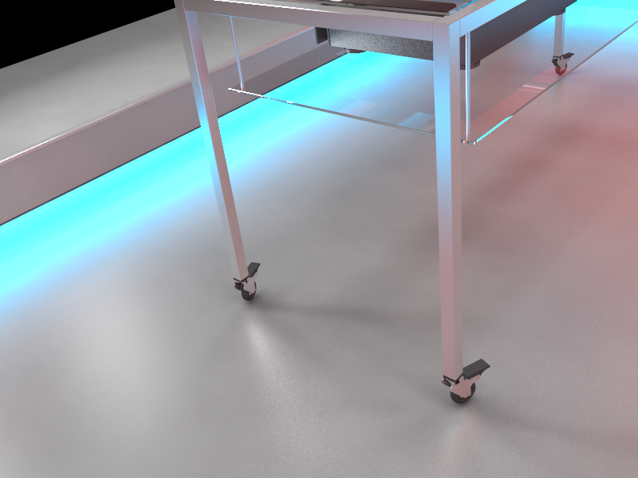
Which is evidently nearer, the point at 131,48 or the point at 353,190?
the point at 353,190

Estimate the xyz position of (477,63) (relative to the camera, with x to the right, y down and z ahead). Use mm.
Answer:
(289, -319, 1280)

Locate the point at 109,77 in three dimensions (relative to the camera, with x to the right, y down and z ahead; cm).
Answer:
(-67, -52, 224)

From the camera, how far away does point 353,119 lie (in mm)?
2358

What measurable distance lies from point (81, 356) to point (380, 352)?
2.04 feet

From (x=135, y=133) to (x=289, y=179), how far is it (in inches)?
18.4

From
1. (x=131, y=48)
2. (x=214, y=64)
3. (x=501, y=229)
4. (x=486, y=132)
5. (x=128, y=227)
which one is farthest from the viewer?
(x=131, y=48)

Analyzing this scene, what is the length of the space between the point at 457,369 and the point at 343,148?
1120 mm

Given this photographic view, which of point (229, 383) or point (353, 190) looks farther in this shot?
point (353, 190)

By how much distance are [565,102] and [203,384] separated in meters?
1.55

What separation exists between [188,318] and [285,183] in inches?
24.2

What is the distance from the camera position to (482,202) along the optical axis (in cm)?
181

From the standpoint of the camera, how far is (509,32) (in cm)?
132

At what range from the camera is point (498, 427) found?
119 cm

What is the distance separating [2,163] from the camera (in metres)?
1.75

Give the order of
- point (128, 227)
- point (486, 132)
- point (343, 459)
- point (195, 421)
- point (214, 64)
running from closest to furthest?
point (486, 132) < point (343, 459) < point (195, 421) < point (128, 227) < point (214, 64)

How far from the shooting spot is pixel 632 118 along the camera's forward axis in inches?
83.6

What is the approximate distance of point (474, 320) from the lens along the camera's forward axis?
1428 millimetres

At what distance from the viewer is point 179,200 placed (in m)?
2.01

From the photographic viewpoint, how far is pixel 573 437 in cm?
116

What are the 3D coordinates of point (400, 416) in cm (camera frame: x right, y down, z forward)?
(14, 31, 124)

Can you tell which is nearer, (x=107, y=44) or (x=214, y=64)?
(x=214, y=64)

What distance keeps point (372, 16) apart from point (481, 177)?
41.6 inches
